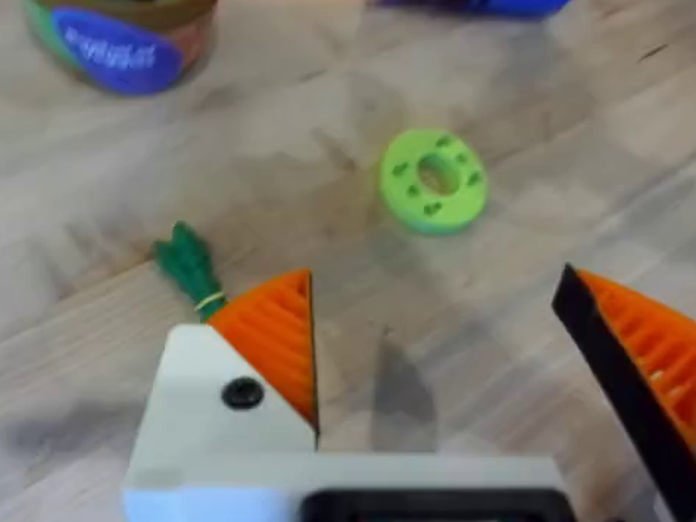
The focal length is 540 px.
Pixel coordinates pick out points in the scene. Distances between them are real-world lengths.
**How distant is the point at (473, 315) from the point at (358, 365)?**
105 mm

**How distant is the point at (377, 371) from the point at (461, 285)?**
102 mm

**How distant is the point at (324, 133) from the point at (590, 493)?**
340 mm

**What's the distance to the point at (590, 493) from the camera position?**
400 mm

**What distance separates the point at (62, 402) from the camera?**
307 mm

**What's the distance to the point at (358, 365) from the camera position?**
377 mm

**i need the depth for the point at (461, 285)**
428 mm

